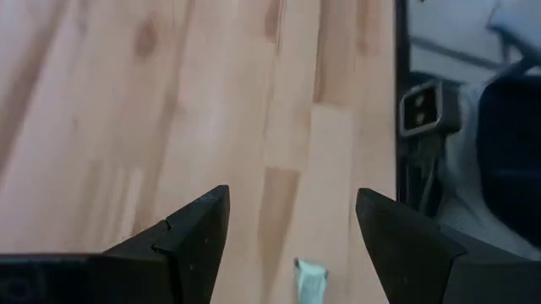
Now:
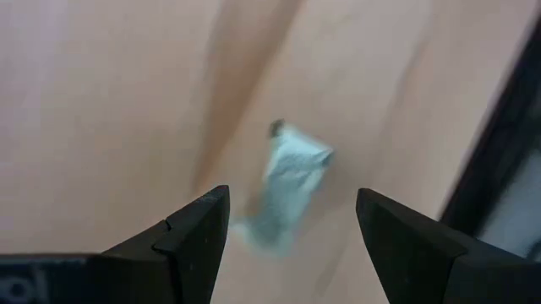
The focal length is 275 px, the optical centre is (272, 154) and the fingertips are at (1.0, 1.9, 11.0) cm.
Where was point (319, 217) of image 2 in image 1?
out of view
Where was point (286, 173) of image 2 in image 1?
[309, 285]
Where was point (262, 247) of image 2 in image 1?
out of view
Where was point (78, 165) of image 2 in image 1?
out of view
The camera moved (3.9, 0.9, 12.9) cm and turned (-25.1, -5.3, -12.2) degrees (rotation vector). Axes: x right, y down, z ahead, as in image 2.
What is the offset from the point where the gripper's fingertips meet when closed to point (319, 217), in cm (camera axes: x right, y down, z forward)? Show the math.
Match in image 1: out of view, so can't triangulate
Depth ≈ 13.8 cm
Right of the camera = (x - centre x) * depth / focal length = (319 - 272) * 13.8 / 275 = 2.4 cm
Down from the camera = (y - centre y) * depth / focal length = (217 - 154) * 13.8 / 275 = 3.2 cm
Offset = (right, down, depth) - fingertips = (2.4, 3.2, 13.8) - (1.0, 1.9, 11.0) = (1.4, 1.3, 2.8) cm
Is that point where the fingertips would close? no
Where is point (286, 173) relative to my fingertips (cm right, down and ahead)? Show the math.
Match in image 1: (309, 285)
Lens distortion: too large to triangulate
Depth ≈ 12.9 cm
Right of the camera = (x - centre x) * depth / focal length = (286 - 272) * 12.9 / 275 = 0.7 cm
Down from the camera = (y - centre y) * depth / focal length = (173 - 154) * 12.9 / 275 = 0.9 cm
Offset = (right, down, depth) - fingertips = (0.7, 0.9, 12.9) - (1.0, 1.9, 11.0) = (-0.3, -1.0, 1.9) cm
Is that point where the fingertips would close? no
